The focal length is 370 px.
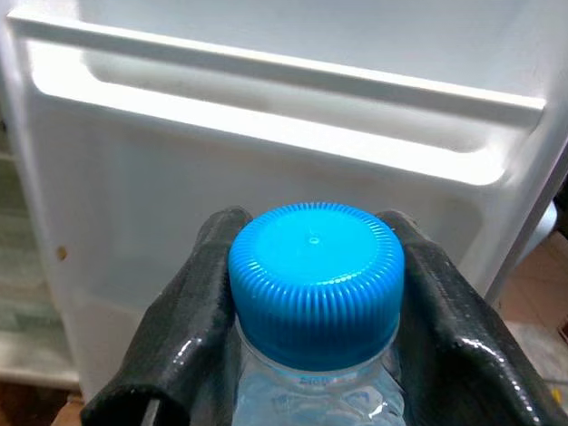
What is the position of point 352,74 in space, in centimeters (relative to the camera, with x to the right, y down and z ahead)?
(3.6, -7.4, 19.4)

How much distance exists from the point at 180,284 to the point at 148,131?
8.38 inches

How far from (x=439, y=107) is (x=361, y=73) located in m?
0.045

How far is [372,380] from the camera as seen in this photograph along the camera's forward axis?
7.1 centimetres

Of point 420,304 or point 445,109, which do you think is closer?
point 420,304

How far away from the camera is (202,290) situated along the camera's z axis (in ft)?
0.206

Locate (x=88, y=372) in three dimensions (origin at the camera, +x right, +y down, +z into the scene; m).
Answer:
(-0.229, 0.188, 0.427)

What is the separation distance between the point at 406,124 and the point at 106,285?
1.045 feet

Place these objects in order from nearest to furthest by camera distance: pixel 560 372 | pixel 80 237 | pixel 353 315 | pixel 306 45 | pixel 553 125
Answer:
pixel 353 315 < pixel 553 125 < pixel 306 45 < pixel 80 237 < pixel 560 372

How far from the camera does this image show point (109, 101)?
24.2cm

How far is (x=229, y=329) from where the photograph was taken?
0.060 meters

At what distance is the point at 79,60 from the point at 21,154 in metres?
0.099

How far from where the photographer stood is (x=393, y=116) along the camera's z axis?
201 millimetres

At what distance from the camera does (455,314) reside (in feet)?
0.194

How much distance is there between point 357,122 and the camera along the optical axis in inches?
8.23

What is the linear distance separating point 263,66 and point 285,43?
52 millimetres

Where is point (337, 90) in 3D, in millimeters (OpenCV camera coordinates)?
(30, -68, 201)

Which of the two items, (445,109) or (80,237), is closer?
(445,109)

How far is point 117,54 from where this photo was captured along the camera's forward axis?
22.8cm

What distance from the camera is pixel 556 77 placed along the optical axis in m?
0.167

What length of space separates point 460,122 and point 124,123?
21.3 centimetres

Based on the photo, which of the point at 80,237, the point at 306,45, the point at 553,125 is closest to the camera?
the point at 553,125

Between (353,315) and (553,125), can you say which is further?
(553,125)
